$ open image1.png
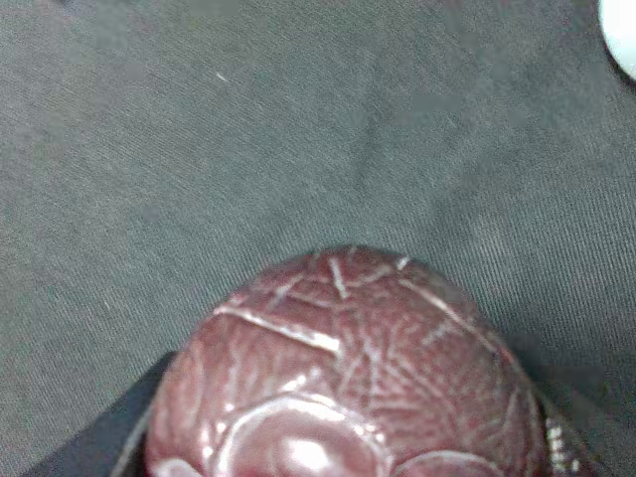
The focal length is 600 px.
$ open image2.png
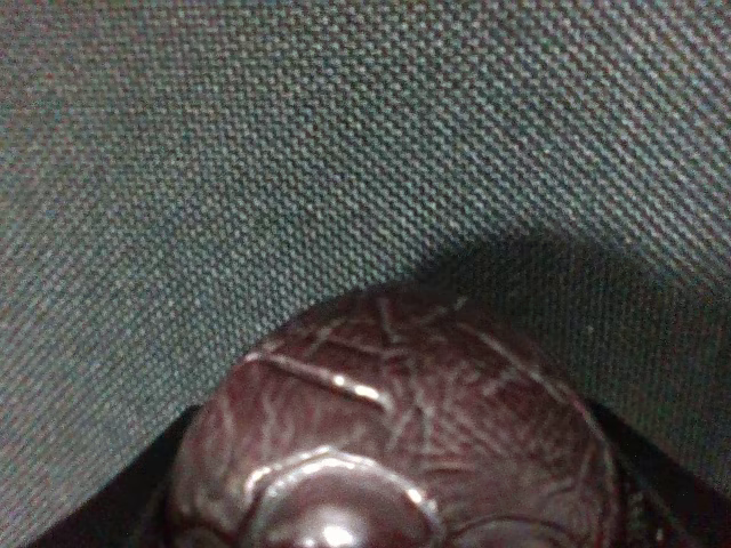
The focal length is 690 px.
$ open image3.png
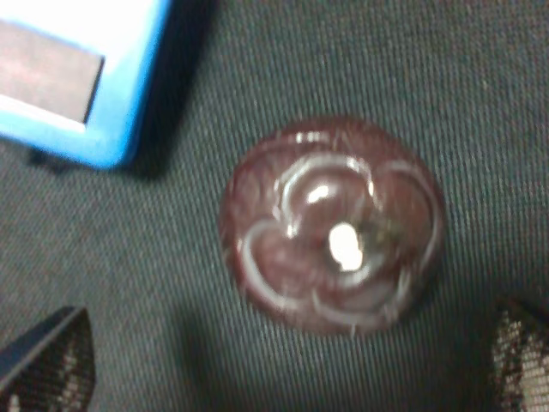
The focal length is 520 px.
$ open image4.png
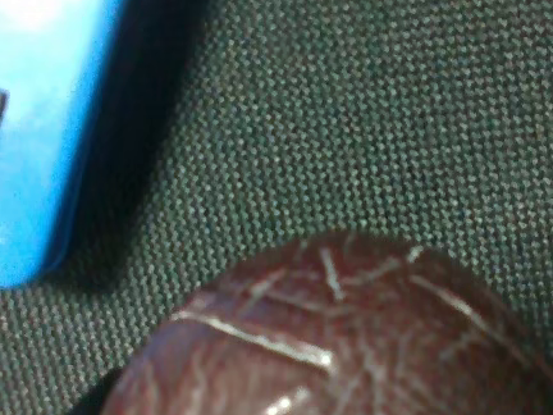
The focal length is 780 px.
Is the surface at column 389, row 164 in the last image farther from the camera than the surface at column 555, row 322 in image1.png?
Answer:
no
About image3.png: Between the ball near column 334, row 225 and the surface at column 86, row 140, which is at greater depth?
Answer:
the surface at column 86, row 140
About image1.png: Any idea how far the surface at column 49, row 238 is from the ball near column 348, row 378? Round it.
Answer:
10 inches
